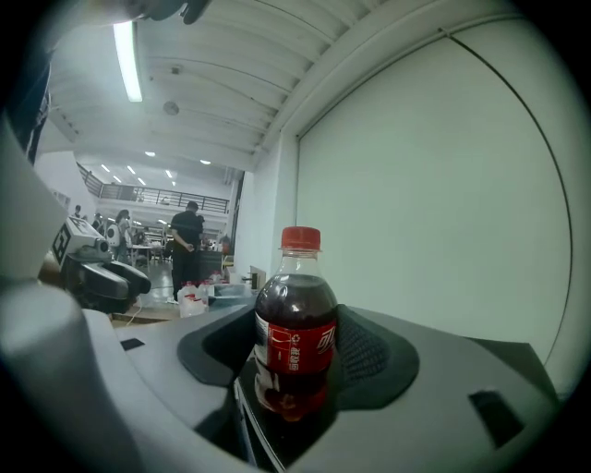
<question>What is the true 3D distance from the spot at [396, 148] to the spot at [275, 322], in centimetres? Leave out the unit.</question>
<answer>89</answer>
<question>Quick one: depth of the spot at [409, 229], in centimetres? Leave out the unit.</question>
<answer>52</answer>
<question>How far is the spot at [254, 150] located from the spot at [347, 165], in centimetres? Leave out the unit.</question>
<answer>191</answer>
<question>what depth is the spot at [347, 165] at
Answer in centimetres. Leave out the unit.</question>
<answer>85</answer>
